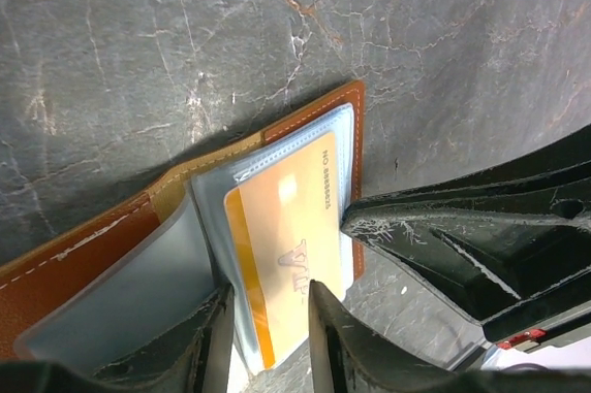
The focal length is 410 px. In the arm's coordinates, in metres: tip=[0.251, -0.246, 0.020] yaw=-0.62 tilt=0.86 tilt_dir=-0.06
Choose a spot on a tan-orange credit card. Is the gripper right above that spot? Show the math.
Tan-orange credit card: at (283, 217)
Spot straight below the gripper: (266, 293)
Offset right in the image ≈ 0.008 m
Offset up in the image ≈ 0.028 m
Image right, in the arm's axes = (cos(yaw), sin(yaw)) = (cos(-0.62), sin(-0.62)) = (0.814, -0.581)
Image up, in the arm's axes = (-sin(yaw), cos(yaw)) = (0.581, 0.814)
Move = offset right · image right + offset up · image up = 0.008 · (0.814, -0.581) + 0.028 · (0.581, 0.814) = (0.023, 0.018) m
Goal = tip + move = (0.251, -0.246) + (0.023, 0.018) = (0.274, -0.228) m
Length of the move = √(0.023² + 0.018²) = 0.029 m
Lined up (within 0.02 m)? 0.029 ≥ 0.02, so no
